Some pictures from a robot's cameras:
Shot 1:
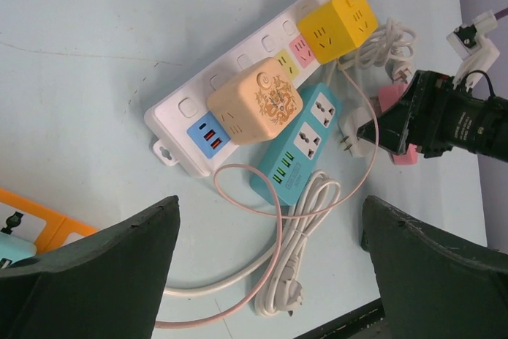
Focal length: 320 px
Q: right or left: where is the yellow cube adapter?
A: Right
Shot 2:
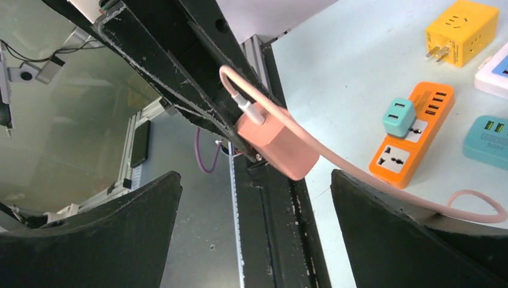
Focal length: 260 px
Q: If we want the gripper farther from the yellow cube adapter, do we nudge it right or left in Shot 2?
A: Left
